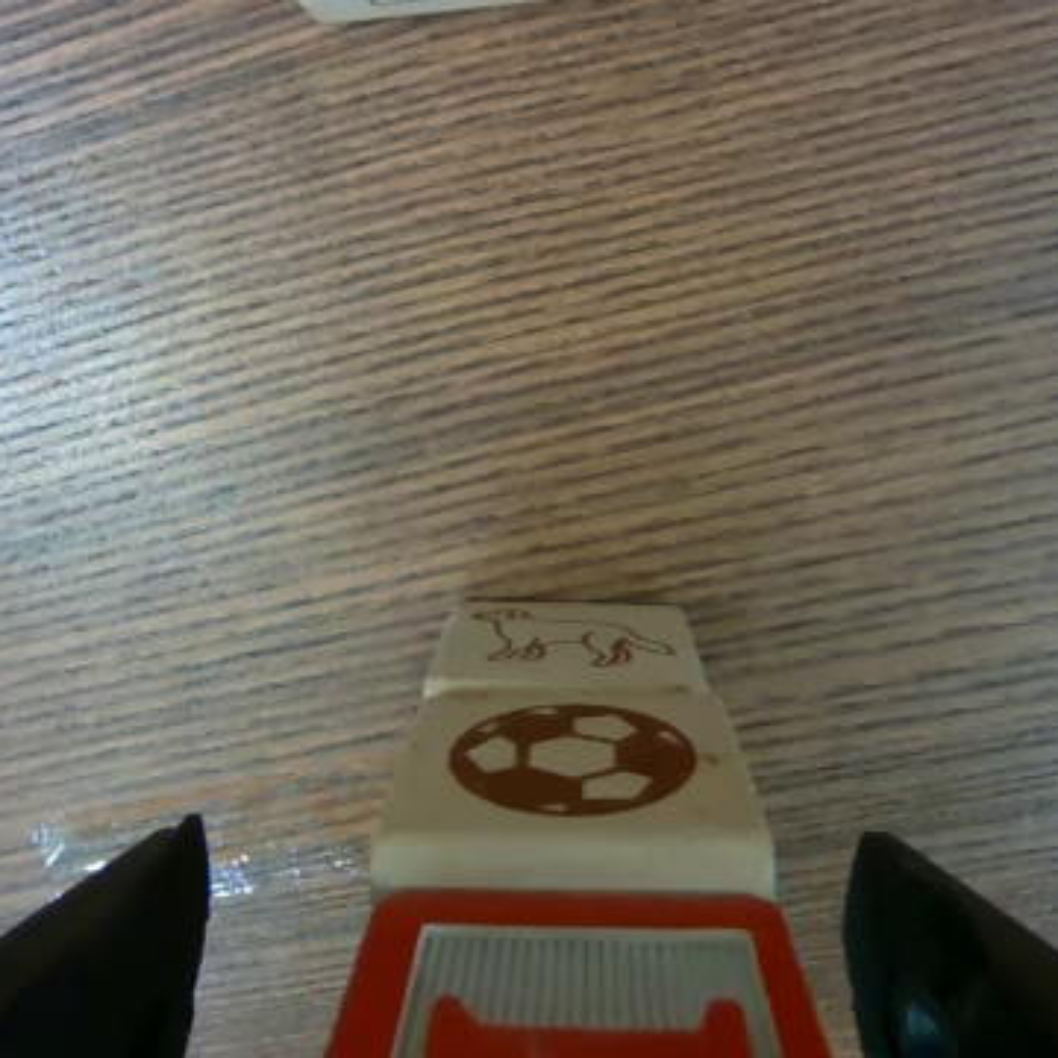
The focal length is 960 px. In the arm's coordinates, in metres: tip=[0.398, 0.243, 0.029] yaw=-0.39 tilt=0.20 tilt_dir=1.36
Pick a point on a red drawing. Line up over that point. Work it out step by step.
Red drawing: pixel (551, 759)
Where the gripper would land: (536, 709)
Gap right in the image ≈ 0.003 m
Gap up in the image ≈ 0.016 m (measured parallel to the ground, though from here the point appears below the landing spot)
Image right, in the arm's axes = (cos(yaw), sin(yaw)) = (cos(-0.39), sin(-0.39)) = (0.925, -0.380)
Image up, in the arm's axes = (-sin(yaw), cos(yaw)) = (0.380, 0.925)
Move = gap right × image right + gap up × image up = 0.003 × (0.925, -0.380) + 0.016 × (0.380, 0.925) = (0.009, 0.014) m
Target = tip + move = (0.398, 0.243) + (0.009, 0.014) = (0.407, 0.257) m
Distance to move = √(0.009² + 0.014²) = 0.017 m
Lined up before the move (within 0.02 m)? 0.017 < 0.02, so yes
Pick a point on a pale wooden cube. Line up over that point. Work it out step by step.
Pale wooden cube: pixel (518, 645)
Where the gripper would land: (536, 709)
Gap right in the image ≈ -0.001 m
Gap up in the image ≈ 0.017 m
Image right, in the arm's axes = (cos(yaw), sin(yaw)) = (cos(-0.39), sin(-0.39)) = (0.925, -0.380)
Image up, in the arm's axes = (-sin(yaw), cos(yaw)) = (0.380, 0.925)
Move = gap right × image right + gap up × image up = -0.001 × (0.925, -0.380) + 0.017 × (0.380, 0.925) = (0.006, 0.016) m
Target = tip + move = (0.398, 0.243) + (0.006, 0.016) = (0.404, 0.259) m
Distance to move = √(0.006² + 0.016²) = 0.017 m
Lined up before the move (within 0.02 m)? 0.017 < 0.02, so yes
